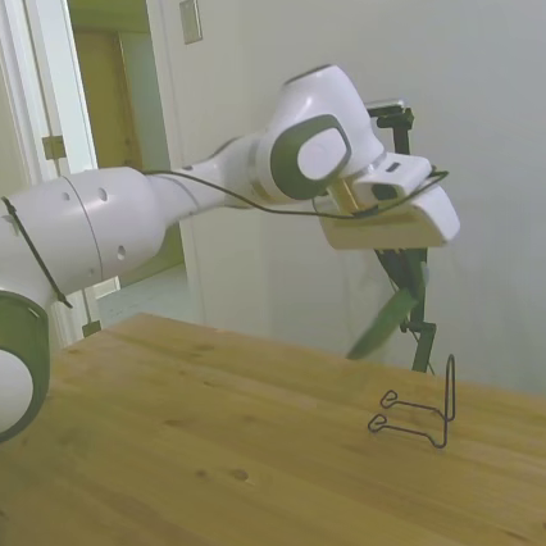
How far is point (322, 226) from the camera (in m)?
0.742
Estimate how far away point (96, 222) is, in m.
0.445
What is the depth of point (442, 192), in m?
0.596
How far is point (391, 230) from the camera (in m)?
0.645
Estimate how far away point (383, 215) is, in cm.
64.3
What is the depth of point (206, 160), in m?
0.641
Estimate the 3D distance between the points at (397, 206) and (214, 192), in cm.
22.7
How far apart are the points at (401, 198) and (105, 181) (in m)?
0.344
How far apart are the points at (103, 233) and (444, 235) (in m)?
0.397
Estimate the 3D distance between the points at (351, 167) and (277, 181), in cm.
11.2
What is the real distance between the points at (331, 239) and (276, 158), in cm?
23.9
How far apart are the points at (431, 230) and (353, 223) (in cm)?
11.7
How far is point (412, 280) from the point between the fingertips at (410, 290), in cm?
2.2
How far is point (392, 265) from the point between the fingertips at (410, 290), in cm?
5.3
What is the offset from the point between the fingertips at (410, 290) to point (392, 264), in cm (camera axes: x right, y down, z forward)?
-3.4, -3.7, -2.4
